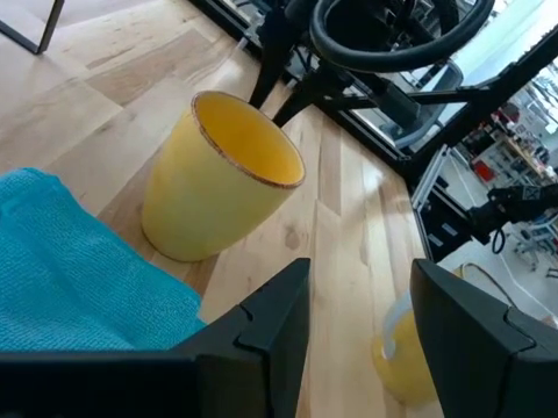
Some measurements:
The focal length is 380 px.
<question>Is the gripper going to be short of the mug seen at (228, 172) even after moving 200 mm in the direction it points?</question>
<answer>Nope.</answer>
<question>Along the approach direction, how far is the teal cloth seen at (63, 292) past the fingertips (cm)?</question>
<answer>7.8 cm.</answer>
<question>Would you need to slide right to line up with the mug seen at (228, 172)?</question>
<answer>Nope.</answer>
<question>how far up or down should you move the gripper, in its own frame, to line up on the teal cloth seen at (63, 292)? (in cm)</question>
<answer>5.5 cm down.</answer>
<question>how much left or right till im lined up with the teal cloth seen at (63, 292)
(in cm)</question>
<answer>15.7 cm left.</answer>
